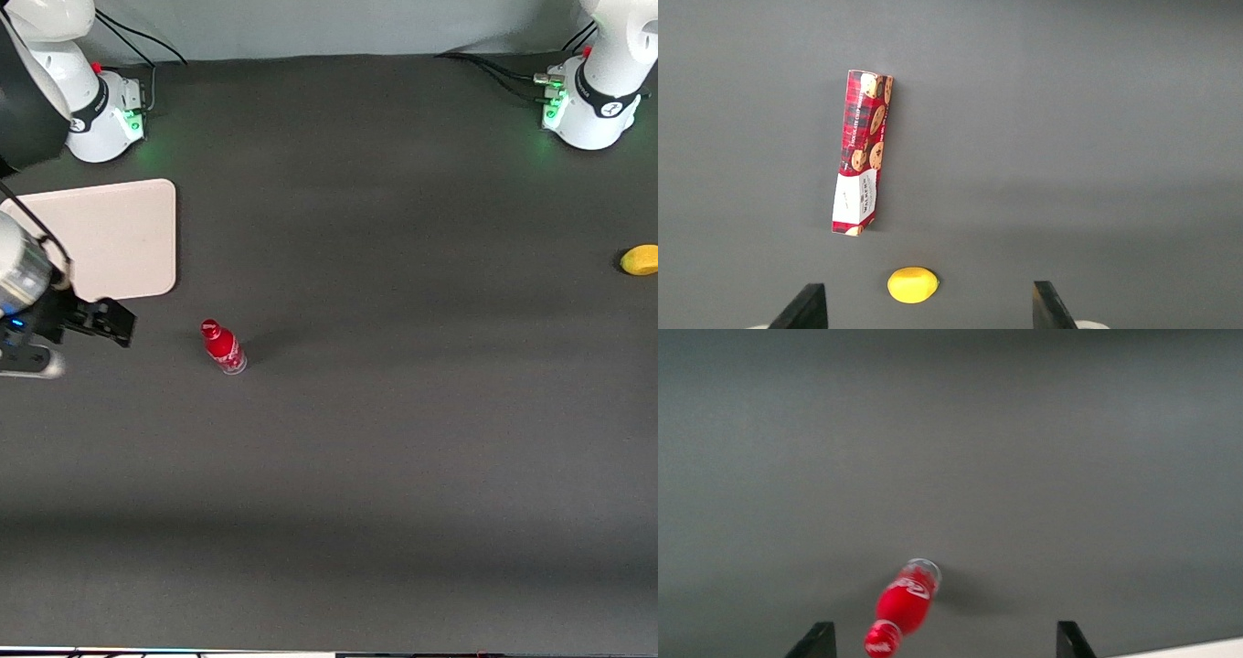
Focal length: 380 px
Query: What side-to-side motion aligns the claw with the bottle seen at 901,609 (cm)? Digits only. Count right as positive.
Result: -5.5
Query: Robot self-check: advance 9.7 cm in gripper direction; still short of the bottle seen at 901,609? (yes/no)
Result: Yes.
